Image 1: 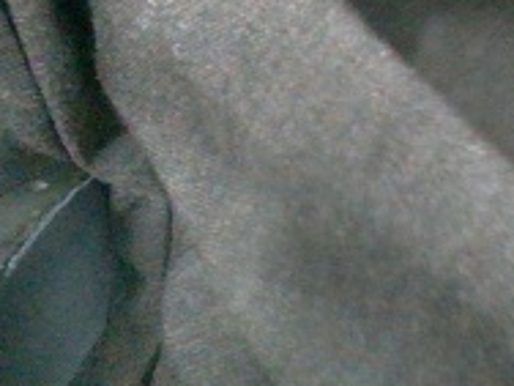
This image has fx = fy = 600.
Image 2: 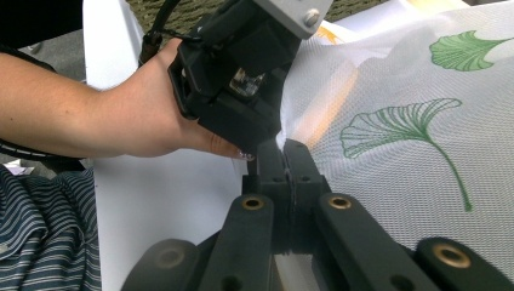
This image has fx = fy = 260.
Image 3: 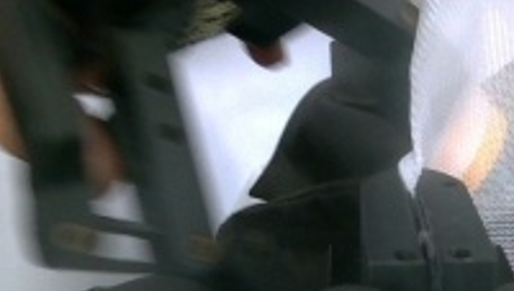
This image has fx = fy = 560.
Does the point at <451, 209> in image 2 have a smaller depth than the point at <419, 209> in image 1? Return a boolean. False
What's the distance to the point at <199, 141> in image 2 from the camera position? 6.7 inches.
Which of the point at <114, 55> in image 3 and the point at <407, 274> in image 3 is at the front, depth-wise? The point at <407, 274> in image 3.
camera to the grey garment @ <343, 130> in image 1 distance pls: 2.7 inches.
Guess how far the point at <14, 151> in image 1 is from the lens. 3.6 inches.
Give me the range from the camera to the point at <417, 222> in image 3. 3.5 inches.
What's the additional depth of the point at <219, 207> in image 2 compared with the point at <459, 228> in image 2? 6.8 inches.
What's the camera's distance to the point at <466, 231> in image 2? 3.6 inches.
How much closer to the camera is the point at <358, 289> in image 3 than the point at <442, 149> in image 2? 1.4 inches.
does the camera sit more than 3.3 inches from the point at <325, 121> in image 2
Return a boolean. True
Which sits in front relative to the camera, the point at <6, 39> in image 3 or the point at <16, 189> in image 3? The point at <6, 39> in image 3.
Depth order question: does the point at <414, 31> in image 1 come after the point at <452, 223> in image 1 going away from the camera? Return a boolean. True
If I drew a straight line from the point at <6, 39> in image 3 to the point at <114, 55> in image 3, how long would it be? 0.7 inches.
